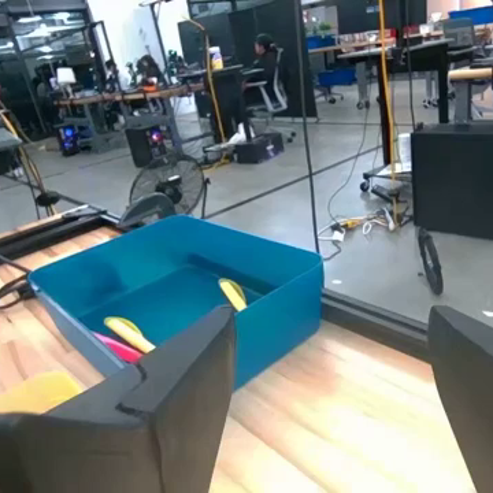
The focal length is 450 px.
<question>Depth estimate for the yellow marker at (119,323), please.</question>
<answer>43.0 cm</answer>
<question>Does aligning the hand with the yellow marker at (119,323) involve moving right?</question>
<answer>no</answer>
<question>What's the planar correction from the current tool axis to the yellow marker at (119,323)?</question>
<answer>left by 17.9 cm, down by 16.2 cm</answer>
